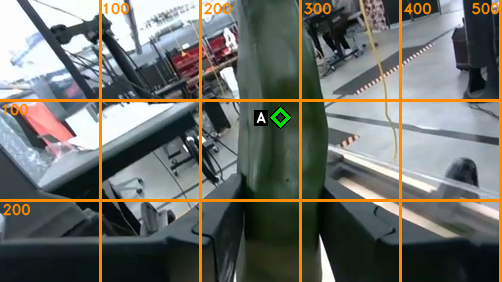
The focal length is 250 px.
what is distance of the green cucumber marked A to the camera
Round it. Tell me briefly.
About 0.09 metres.
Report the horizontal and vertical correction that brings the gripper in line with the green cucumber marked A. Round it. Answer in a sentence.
Move 0.00 metres to the left and 0.03 metres up to align with the green cucumber marked A.
